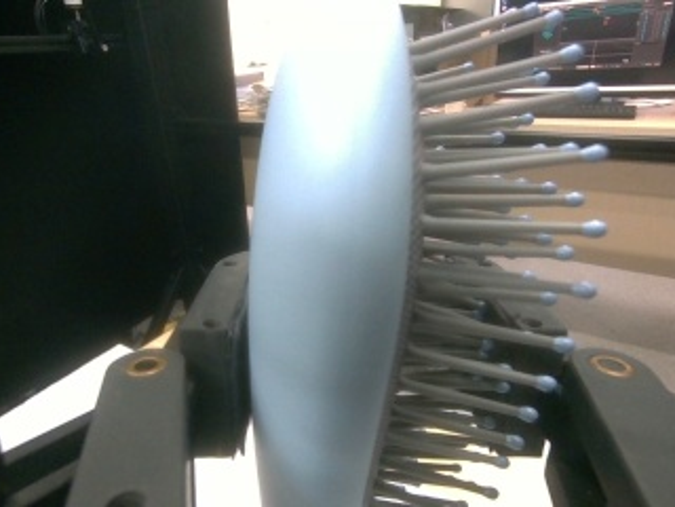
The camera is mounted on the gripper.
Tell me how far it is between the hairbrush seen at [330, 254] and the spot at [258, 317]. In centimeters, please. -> That's roughly 1.7 cm.
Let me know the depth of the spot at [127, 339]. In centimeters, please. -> About 147.3 cm from the camera.
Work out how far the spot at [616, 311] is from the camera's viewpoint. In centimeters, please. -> Close to 178.2 cm.
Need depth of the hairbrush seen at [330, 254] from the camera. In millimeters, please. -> 60 mm, roughly.
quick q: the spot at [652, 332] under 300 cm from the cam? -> yes
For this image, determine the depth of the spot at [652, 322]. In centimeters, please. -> Its depth is about 170.8 cm.
